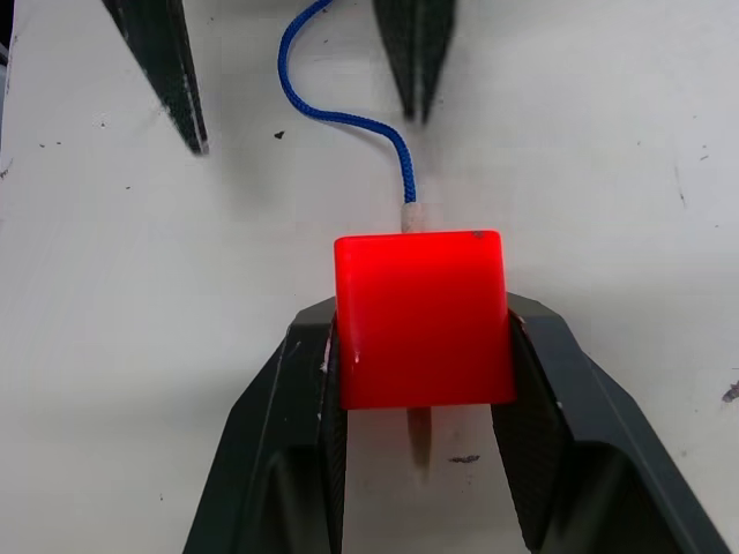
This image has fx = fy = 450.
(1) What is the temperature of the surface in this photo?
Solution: I can't tell the temperature of the surface from a photo.
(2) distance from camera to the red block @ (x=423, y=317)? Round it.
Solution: I'd say 8 centimeters.
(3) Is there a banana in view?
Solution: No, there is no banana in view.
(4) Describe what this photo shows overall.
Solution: A bright red block is held between two dark gripper fingers above a whitish, scuffed surface. A blue braided cord with a pale end runs down from the top toward the block, and two dark pointed shapes reach in from the top edge. Small dark specks and marks are scattered over the surface.
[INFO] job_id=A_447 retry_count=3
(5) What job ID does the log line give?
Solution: The job ID is A_447.
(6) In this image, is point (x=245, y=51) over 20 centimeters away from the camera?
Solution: nope
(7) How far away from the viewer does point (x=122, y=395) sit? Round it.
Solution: Roughly 10 centimeters.
